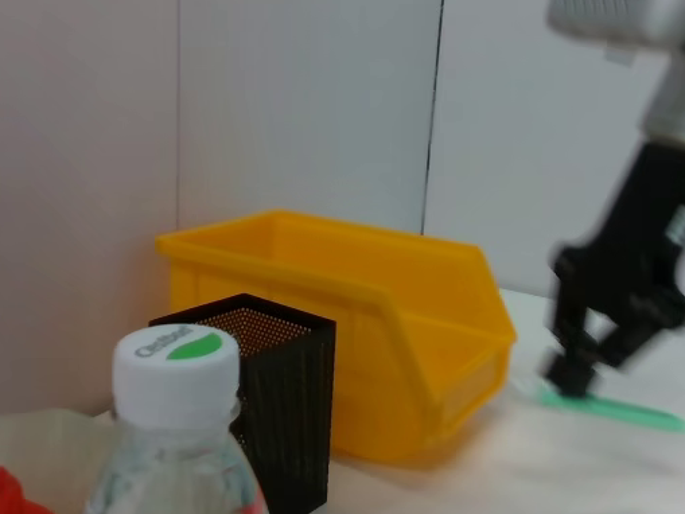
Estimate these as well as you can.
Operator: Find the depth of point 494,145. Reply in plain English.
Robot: By my estimate, point 494,145 is 903 millimetres from the camera.
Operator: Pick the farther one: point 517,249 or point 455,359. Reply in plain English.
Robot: Comparing point 517,249 with point 455,359, the object at greater depth is point 517,249.
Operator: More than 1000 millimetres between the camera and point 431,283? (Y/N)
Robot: N
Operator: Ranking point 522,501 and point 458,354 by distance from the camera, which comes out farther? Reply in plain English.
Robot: In terms of distance to the camera, between point 522,501 and point 458,354 the larger belongs to point 458,354.
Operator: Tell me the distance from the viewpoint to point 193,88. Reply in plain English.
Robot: Seen from the camera, point 193,88 lies at a depth of 605 millimetres.
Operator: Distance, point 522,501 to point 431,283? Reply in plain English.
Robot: A straight line from point 522,501 to point 431,283 would be 174 millimetres long.
